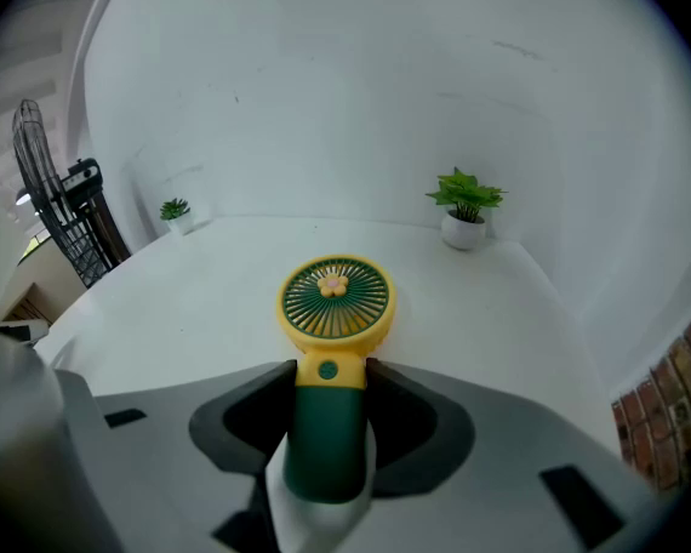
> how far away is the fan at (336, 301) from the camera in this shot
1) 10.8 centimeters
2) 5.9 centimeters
1) 10.8 centimeters
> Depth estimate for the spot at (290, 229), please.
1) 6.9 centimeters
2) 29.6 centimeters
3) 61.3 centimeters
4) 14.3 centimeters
2) 29.6 centimeters
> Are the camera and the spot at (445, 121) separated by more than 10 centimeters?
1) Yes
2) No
1) Yes
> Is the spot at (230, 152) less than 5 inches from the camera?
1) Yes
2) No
2) No
